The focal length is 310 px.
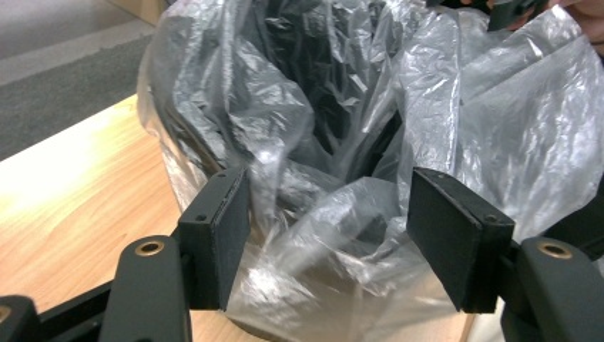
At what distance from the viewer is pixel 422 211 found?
9.5cm

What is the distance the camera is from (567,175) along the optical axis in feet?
0.556

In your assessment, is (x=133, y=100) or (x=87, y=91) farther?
(x=87, y=91)

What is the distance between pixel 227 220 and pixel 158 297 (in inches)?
1.11

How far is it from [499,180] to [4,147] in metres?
1.508

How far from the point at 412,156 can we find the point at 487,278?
0.303 feet

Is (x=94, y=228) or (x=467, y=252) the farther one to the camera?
(x=94, y=228)

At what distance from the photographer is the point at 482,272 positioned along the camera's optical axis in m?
0.072

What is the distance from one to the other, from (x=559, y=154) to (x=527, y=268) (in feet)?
0.498

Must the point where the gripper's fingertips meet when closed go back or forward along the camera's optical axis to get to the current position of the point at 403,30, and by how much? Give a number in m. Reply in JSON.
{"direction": "forward", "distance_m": 0.136}

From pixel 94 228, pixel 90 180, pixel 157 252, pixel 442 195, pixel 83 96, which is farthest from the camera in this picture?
pixel 83 96

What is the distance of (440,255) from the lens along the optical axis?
8.5cm

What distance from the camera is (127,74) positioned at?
1519 millimetres

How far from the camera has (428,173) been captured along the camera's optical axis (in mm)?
97

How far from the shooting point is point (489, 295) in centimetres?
7.4

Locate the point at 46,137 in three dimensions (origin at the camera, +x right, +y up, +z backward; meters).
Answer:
(-0.980, 0.129, -1.175)

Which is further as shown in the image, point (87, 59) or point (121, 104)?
point (87, 59)

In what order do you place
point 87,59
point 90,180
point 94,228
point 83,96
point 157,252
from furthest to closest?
point 87,59 → point 83,96 → point 90,180 → point 94,228 → point 157,252

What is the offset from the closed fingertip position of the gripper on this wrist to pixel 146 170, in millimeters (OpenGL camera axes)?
(-222, 9, -306)

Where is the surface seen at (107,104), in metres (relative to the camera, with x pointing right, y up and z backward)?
(-0.860, 0.294, -1.359)

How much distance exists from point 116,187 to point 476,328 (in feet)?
1.601

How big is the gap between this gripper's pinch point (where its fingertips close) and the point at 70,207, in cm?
37.9

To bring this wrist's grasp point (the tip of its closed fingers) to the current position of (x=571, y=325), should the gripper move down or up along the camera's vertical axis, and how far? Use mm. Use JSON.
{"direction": "down", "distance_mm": 16}

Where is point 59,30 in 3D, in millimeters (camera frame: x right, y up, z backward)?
(-1284, 743, -1621)

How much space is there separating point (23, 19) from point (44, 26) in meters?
0.106

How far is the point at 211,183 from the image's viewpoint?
8.9 centimetres

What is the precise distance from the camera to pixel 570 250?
6.4cm
